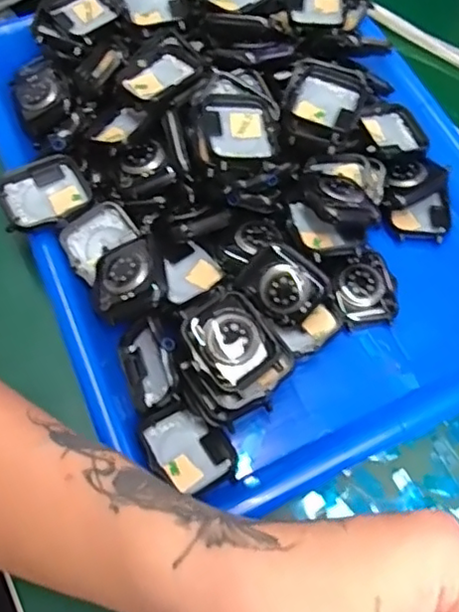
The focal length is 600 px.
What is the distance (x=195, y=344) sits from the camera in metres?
0.29

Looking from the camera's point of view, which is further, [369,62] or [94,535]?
[369,62]

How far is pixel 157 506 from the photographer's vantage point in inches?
8.30

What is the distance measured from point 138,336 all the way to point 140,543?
0.13 metres

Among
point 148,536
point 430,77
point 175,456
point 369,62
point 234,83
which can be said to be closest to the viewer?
point 148,536

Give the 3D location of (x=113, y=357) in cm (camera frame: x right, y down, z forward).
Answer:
(-5.9, 2.5, 32.1)

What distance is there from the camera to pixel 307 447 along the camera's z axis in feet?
0.99

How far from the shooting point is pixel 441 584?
0.18 metres

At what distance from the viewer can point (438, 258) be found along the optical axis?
1.110 ft

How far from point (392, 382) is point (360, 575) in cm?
14.2

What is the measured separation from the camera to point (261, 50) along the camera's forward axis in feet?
1.10

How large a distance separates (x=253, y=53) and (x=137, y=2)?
0.09m

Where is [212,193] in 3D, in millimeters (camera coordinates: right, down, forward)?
(-9, -61, 317)

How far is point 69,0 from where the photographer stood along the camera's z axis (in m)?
0.38

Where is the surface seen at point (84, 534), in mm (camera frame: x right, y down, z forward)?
(-50, 79, 223)

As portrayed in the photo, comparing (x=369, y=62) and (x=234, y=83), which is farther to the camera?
(x=369, y=62)

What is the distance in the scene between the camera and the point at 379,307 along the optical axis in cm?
32.1

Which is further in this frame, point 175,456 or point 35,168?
point 35,168

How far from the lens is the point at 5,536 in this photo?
0.801 feet

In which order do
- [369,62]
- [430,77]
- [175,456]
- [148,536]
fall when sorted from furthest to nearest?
[430,77] → [369,62] → [175,456] → [148,536]

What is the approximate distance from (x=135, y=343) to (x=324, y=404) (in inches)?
4.00

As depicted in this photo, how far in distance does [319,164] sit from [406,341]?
110 millimetres

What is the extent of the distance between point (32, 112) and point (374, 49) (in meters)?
0.21
